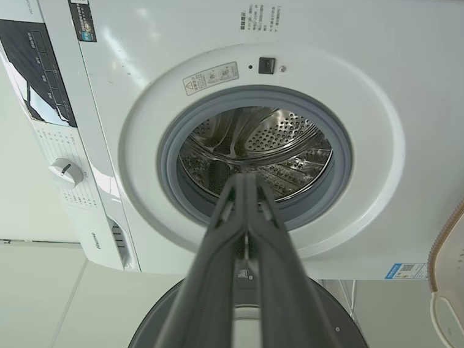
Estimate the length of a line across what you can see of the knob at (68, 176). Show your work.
Physical span: about 5.3 cm
Opposite edges: (54, 162), (77, 185)
Span in pixels = sqrt((77 - 54)^2 + (185 - 162)^2) = 33 px
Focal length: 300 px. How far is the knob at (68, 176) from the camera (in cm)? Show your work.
Depth = focal length * physical span / span in pixels = 300 * 5.3 / 33 = 48.2 cm
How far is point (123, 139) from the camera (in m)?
0.483
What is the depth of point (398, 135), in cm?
47.3
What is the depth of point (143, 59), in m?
0.395
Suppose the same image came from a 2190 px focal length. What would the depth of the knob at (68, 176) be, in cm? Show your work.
Depth = focal length * physical span / span in pixels = 2190 * 5.3 / 33 = 351.7 cm
